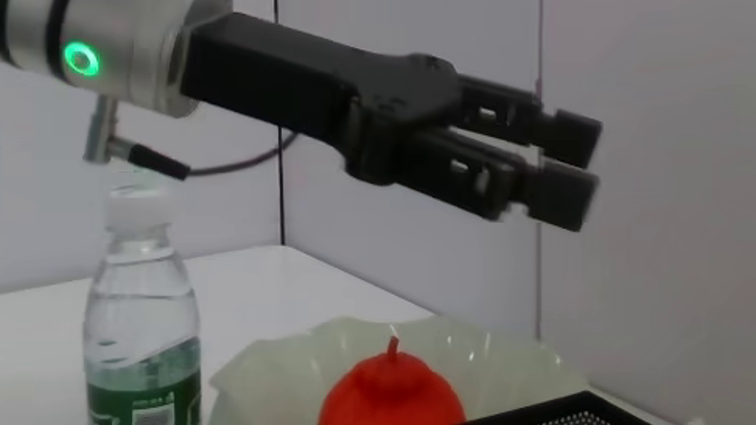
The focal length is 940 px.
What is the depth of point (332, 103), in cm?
34.9
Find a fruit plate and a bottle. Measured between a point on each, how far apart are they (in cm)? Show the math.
Fruit plate: pixel (279, 386), depth: about 57.7 cm
Bottle: pixel (142, 349), depth: about 47.4 cm
Gap across the image: about 7.9 cm
Depth gap = 57.7 - 47.4 = 10.3 cm
Distance = sqrt(gap across the image^2 + depth gap^2) = sqrt(7.9^2 + 10.3^2) = 13.0 cm
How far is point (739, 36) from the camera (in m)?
0.537
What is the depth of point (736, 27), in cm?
53.7
